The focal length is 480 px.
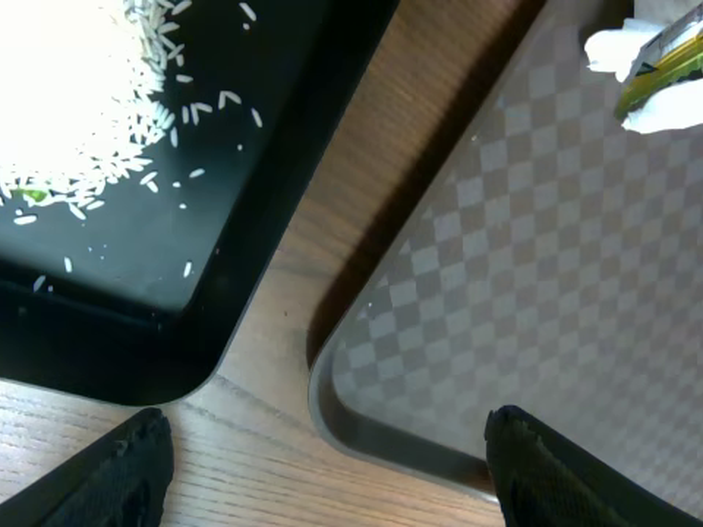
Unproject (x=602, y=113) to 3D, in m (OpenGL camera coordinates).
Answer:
(0.111, 0.067, -0.216)

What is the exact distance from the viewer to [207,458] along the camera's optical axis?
22.1cm

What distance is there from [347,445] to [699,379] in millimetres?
241

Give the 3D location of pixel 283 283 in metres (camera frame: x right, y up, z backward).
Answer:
(-0.029, -0.008, -0.200)

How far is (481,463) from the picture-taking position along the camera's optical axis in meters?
0.276

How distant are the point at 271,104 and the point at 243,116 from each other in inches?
0.43

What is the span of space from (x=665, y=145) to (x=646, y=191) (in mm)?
22

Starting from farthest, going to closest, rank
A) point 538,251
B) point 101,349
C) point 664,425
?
point 664,425 > point 538,251 > point 101,349

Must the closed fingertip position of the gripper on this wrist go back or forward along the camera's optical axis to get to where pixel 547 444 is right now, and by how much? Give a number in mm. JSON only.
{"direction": "back", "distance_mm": 19}

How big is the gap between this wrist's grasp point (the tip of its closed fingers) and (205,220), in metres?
0.108

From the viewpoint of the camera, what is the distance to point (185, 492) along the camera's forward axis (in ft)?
0.736

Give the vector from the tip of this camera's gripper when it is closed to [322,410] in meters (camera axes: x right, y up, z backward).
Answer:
(-0.007, -0.033, -0.121)

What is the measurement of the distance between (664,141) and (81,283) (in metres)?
0.265

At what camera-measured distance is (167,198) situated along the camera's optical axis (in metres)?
0.170

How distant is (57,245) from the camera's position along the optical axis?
16.4cm

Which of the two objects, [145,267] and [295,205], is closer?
[295,205]

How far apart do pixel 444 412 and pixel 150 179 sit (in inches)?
7.31

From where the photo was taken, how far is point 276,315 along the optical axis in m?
0.204

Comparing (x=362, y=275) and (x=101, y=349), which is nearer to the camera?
(x=101, y=349)

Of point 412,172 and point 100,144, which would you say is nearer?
point 100,144

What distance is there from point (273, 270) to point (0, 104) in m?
0.108

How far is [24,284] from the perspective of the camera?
16.5cm

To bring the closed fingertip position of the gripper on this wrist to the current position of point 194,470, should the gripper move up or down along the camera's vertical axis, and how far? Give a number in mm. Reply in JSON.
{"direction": "down", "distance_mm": 65}

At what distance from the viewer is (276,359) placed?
0.212 m

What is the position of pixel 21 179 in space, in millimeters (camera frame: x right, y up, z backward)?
(-111, 28, -153)

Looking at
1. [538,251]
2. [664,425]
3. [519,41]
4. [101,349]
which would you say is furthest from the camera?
[664,425]

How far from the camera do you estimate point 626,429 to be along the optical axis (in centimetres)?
31.0
